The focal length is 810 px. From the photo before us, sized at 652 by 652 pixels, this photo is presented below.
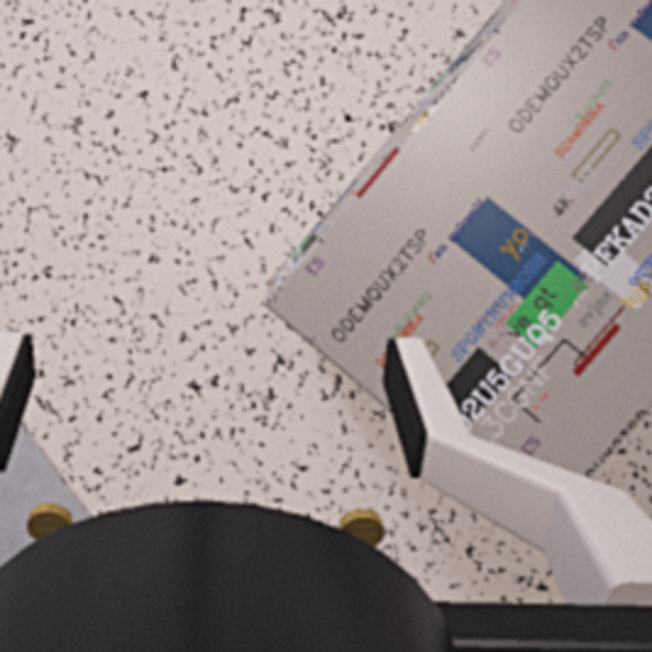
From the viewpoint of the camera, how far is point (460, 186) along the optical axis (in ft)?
0.642

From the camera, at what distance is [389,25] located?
26.2 cm

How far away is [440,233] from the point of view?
197mm

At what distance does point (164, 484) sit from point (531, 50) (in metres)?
0.178

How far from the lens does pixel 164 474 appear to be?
0.915ft

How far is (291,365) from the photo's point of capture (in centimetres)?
27.6

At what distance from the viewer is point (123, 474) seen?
0.913 ft

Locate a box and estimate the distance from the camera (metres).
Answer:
[628,123], 0.196 metres

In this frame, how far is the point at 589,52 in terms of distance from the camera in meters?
0.193

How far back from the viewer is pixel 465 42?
0.264 m

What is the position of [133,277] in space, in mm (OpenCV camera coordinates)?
(-65, -16, 269)

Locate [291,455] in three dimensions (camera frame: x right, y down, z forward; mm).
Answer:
(-13, 42, 280)
